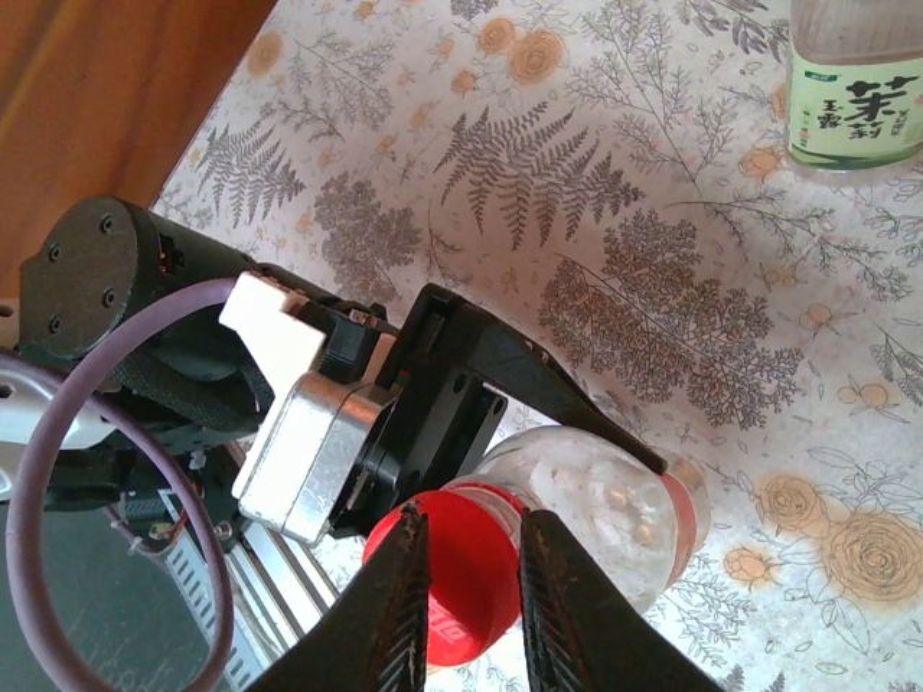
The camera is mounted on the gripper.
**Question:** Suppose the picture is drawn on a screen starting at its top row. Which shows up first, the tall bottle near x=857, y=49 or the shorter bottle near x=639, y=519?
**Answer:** the tall bottle

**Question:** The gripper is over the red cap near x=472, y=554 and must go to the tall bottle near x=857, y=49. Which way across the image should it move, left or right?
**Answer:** right

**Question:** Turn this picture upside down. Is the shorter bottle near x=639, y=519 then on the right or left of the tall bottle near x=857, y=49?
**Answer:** right

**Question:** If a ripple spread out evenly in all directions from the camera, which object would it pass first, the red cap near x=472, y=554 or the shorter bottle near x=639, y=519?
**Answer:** the red cap

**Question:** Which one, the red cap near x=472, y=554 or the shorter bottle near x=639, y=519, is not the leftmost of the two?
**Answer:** the shorter bottle

